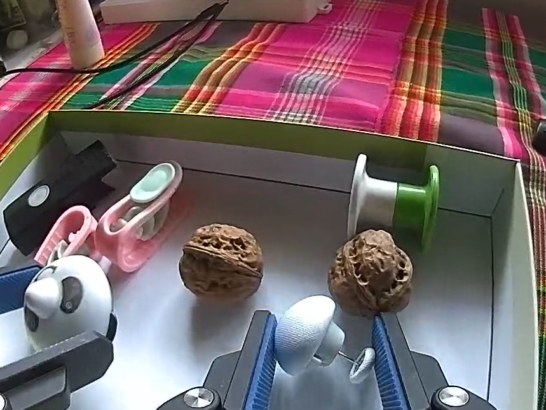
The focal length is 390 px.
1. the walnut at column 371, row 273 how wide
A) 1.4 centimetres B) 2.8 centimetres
B
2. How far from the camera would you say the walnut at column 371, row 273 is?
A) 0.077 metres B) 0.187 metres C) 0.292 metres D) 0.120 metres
D
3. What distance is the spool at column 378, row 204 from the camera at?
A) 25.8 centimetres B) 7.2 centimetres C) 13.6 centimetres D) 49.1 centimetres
C
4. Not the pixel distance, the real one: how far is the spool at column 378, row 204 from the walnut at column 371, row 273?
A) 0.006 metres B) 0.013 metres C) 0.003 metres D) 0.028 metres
D
